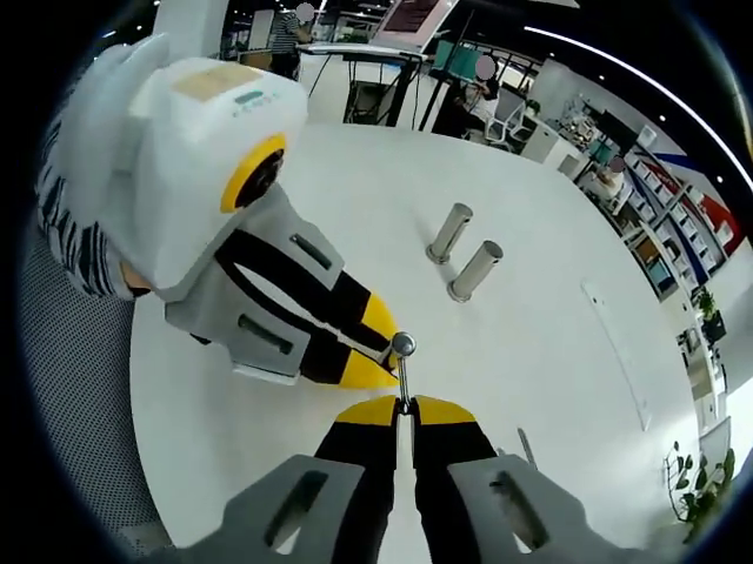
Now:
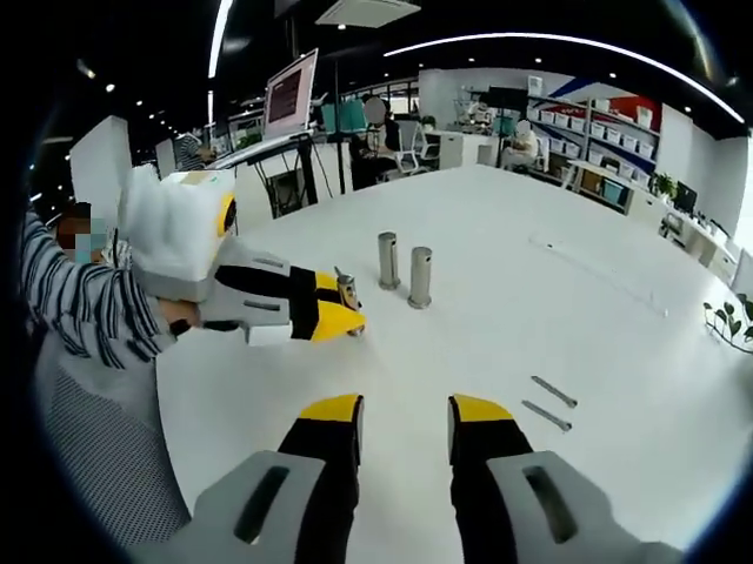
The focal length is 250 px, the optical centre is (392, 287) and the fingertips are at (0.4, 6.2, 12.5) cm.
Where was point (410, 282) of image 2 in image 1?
[462, 270]
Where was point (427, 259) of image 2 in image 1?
[495, 261]
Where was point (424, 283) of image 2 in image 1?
[475, 279]
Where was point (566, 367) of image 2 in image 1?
[547, 431]
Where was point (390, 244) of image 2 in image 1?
[462, 220]
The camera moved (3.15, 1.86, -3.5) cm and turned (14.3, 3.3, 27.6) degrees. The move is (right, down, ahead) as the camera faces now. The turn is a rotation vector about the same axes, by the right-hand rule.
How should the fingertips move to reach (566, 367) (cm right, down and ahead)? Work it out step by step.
In image 1: (547, 431)
Lens distortion: too large to triangulate
Depth by eye ≈ 18.9 cm
Right of the camera ≈ 16.8 cm
Down from the camera ≈ 7.7 cm
From the fingertips = (right, down, depth) - fingertips = (16.8, 7.7, 18.9) - (0.4, 6.2, 12.5) = (16.4, 1.5, 6.4) cm
If I closed now, would that point be between the fingertips? no
